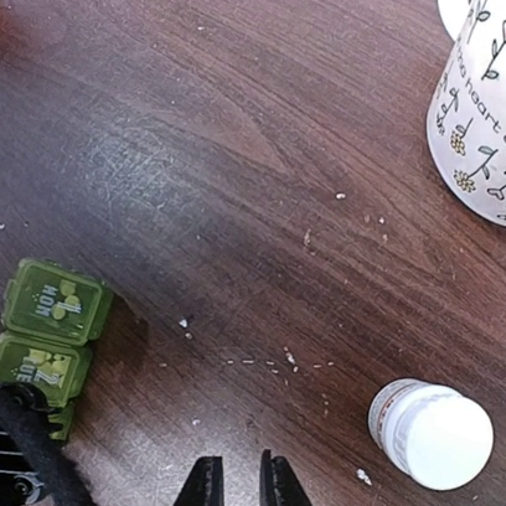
the small white-capped bottle at pixel (434, 434) lateral side vs the fingertips: Right
the small white-capped bottle at pixel (434, 434) offset from fingertips along pointing direction: 0.01m
